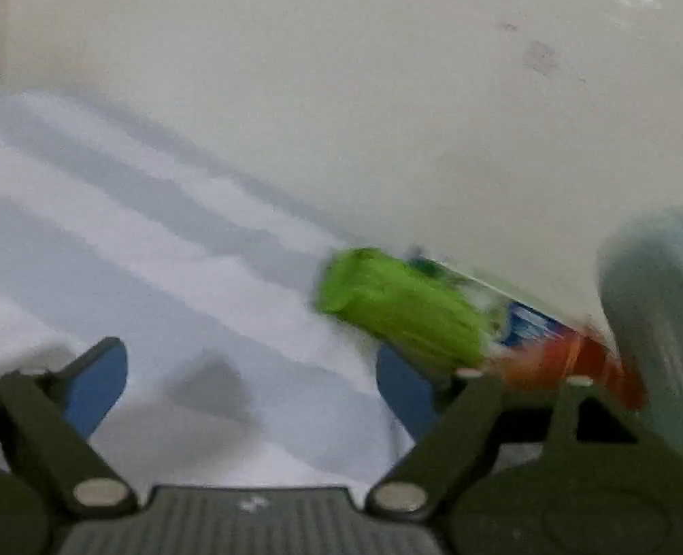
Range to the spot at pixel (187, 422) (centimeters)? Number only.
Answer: 17.8
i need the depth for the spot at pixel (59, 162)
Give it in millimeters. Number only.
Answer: 290
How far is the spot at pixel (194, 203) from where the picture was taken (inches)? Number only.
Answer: 13.1
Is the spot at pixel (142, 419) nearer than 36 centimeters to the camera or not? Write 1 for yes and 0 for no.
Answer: 1
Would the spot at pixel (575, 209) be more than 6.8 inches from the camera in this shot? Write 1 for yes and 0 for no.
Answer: 1
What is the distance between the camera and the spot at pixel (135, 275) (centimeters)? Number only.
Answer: 23.4
